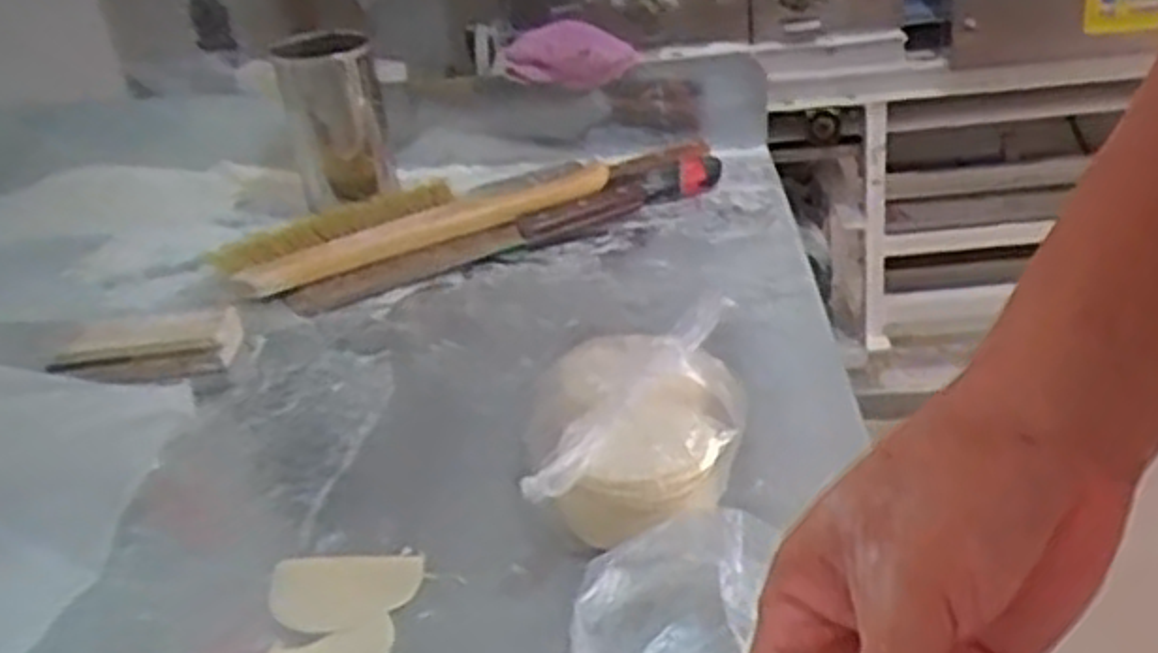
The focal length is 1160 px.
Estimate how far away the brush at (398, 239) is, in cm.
104.7
